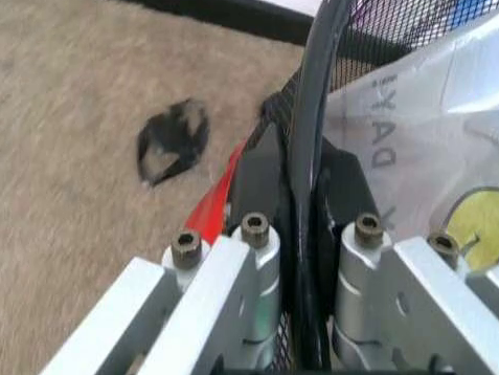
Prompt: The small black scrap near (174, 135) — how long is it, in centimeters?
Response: Maybe 9 centimeters.

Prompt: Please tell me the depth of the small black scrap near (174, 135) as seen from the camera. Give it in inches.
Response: Roughly 16 inches from the viewpoint.

